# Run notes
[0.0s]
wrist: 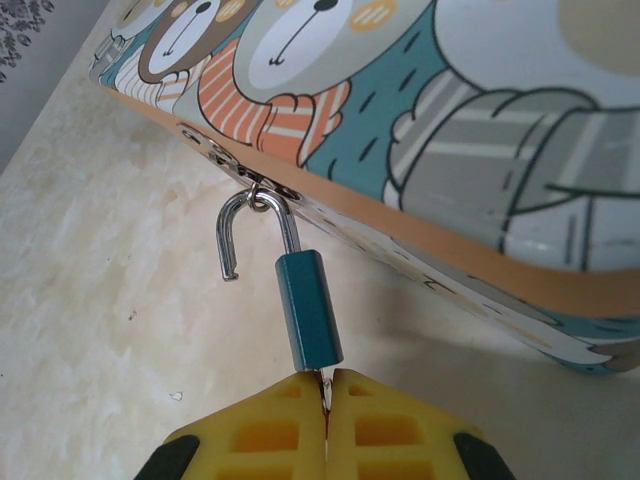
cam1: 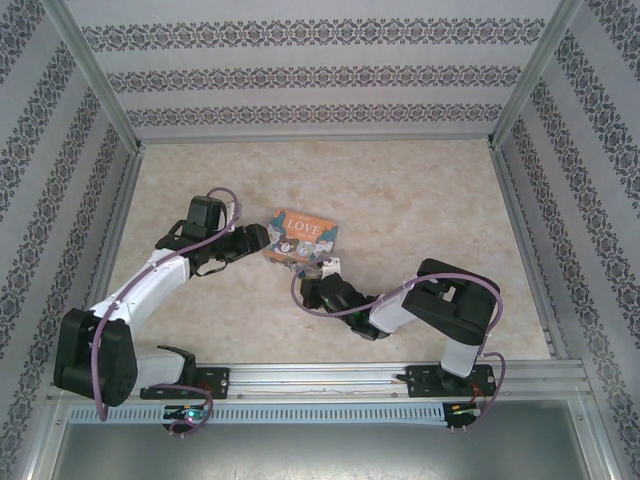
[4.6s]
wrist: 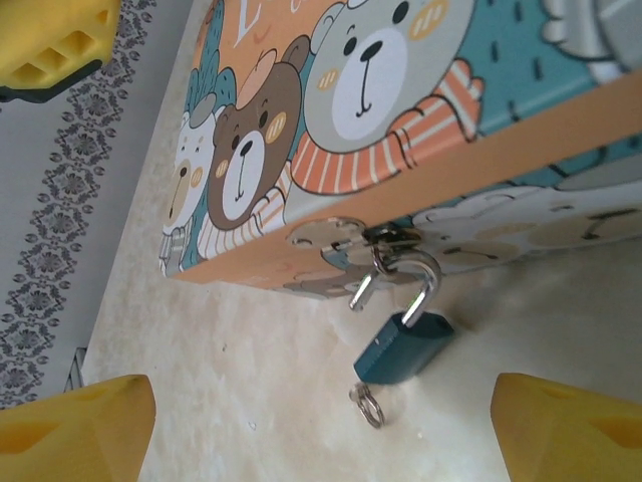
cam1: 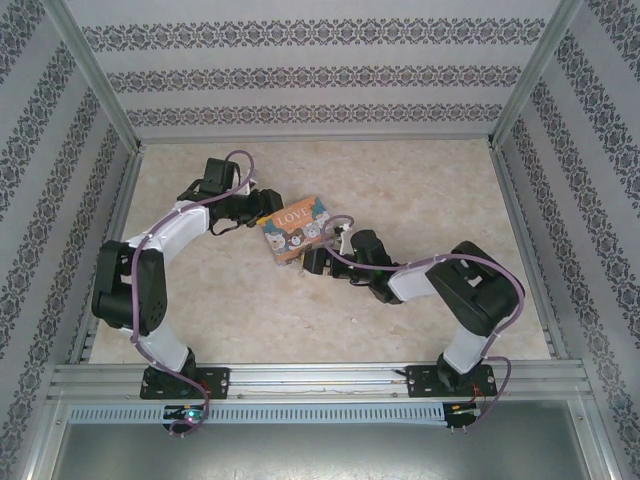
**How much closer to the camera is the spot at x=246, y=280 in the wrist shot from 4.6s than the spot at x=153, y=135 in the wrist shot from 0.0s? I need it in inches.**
4.9 inches.

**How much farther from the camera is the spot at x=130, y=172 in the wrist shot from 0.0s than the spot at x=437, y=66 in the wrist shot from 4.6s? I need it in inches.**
7.7 inches.

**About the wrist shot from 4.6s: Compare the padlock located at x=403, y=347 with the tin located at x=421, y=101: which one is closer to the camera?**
The tin.

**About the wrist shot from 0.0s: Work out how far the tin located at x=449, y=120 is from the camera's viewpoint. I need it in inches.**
1.8 inches.

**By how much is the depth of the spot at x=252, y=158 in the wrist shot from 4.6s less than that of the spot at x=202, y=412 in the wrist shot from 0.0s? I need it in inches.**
1.3 inches.

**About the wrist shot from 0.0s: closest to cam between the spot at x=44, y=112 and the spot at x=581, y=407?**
The spot at x=581, y=407.

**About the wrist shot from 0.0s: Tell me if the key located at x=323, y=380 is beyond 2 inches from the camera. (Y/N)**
Y.

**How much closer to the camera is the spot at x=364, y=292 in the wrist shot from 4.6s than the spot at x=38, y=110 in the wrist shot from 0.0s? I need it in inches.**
16.3 inches.

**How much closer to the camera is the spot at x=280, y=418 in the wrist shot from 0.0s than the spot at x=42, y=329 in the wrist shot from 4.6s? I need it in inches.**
20.1 inches.

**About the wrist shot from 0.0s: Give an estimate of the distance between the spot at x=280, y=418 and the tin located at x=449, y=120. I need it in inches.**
2.2 inches.

